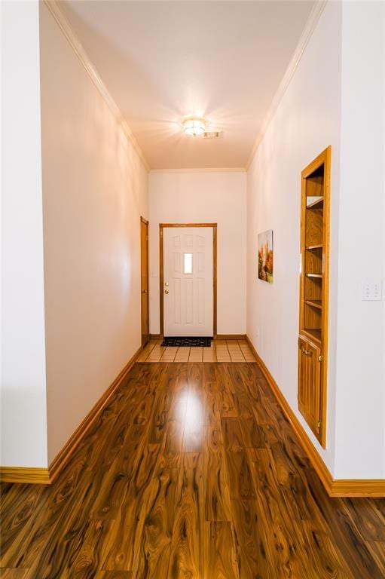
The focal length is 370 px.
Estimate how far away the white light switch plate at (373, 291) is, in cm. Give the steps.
Opposite edges: (361, 291), (382, 291)
True size ≈ 11.3 cm
Size in pixels = 382 − 361 = 21 px
Distance from the camera = focal length × true size / size in pixels = 370 × 11.3 / 21 = 199.1 cm
